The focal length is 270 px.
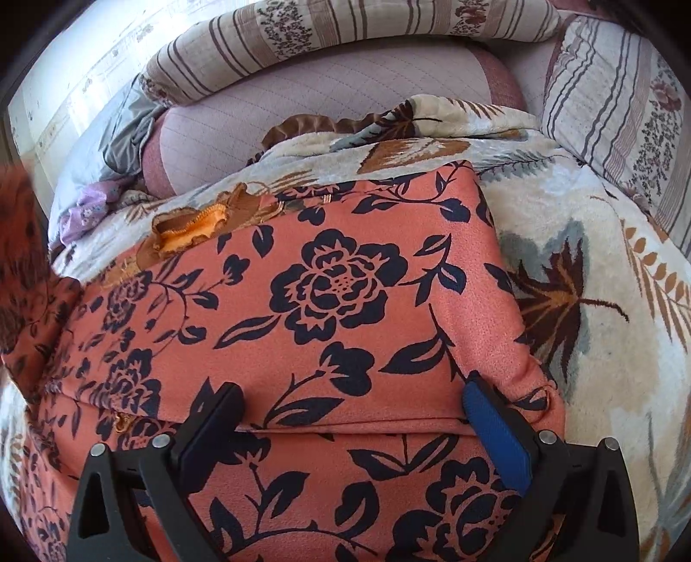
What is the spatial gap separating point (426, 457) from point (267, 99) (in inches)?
19.57

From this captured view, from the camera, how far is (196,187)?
0.409 m

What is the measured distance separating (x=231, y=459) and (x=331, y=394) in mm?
55

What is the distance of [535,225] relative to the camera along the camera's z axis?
141 mm

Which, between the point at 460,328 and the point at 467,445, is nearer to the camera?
the point at 467,445

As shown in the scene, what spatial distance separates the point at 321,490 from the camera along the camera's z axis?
83mm

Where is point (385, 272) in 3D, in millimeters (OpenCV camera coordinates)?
(18, -16, 135)

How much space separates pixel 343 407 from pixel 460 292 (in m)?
0.073

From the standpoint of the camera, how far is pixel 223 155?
0.379 meters

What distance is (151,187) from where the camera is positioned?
1.345 feet

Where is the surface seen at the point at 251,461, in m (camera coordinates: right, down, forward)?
(-0.041, 0.067, 0.092)

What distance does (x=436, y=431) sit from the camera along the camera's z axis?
9.3 centimetres

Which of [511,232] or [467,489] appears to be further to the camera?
[511,232]

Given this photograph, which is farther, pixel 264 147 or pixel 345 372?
pixel 264 147

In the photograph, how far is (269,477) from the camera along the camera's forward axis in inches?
3.42

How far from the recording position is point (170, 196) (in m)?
0.416

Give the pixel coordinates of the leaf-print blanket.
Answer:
(605, 311)
